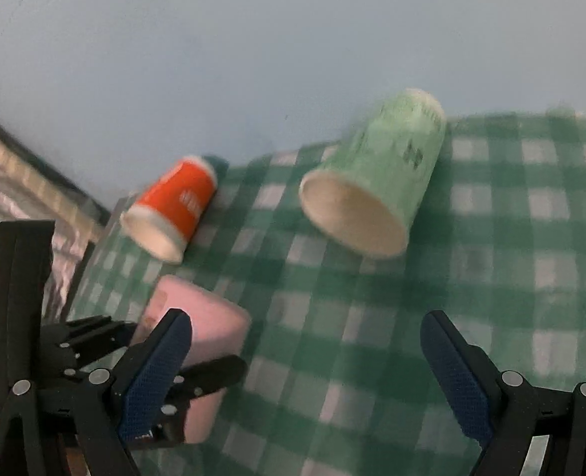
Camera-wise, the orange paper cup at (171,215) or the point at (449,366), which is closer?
The point at (449,366)
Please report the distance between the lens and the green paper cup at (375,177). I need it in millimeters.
174 millimetres
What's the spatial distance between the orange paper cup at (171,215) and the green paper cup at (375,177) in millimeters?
219 millimetres
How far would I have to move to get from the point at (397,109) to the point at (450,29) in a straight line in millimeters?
87 millimetres
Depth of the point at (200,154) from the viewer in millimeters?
395 millimetres
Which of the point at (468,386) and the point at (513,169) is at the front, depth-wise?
The point at (468,386)
